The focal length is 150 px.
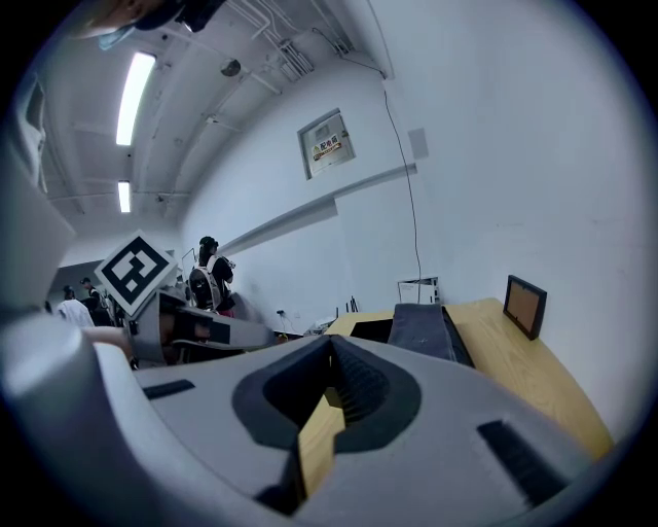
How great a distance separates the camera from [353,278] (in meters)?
1.24

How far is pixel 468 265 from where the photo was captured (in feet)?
2.53

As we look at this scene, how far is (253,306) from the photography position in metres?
2.04

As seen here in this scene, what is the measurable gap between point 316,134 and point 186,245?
3.95 m

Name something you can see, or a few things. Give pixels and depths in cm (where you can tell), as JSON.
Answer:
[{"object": "box", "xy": [372, 329], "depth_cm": 42.5}, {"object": "person", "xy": [210, 280]}]

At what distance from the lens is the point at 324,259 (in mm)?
1398

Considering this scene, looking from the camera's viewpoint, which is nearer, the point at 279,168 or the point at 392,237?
the point at 392,237

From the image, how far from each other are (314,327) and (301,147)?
1635 millimetres

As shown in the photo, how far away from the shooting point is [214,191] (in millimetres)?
2024

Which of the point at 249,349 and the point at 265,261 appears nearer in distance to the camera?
the point at 249,349

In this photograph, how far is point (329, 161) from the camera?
116.6 cm

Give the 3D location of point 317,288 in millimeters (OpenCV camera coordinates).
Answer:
(-127, 274, 1480)

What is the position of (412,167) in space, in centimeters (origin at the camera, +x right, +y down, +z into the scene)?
(55.8, -63.1, 88.8)

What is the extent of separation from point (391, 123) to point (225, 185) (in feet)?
7.16

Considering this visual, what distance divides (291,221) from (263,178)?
0.60 meters

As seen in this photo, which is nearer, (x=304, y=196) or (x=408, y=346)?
(x=408, y=346)

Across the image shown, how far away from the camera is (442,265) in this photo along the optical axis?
34.90 inches

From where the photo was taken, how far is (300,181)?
50.54 inches
